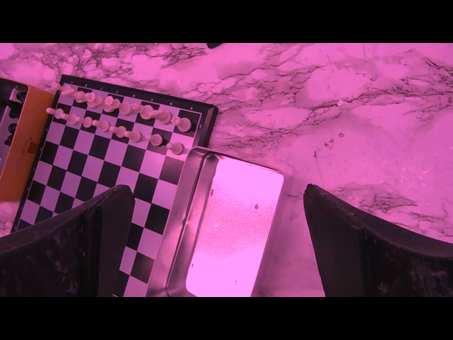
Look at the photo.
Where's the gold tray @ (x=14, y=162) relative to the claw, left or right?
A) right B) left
B
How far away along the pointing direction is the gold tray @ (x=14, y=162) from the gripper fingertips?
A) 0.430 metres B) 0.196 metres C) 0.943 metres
B
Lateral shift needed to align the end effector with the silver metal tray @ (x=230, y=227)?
Right: 0.009 metres.
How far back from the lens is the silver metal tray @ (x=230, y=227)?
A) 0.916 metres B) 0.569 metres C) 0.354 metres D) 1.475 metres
C
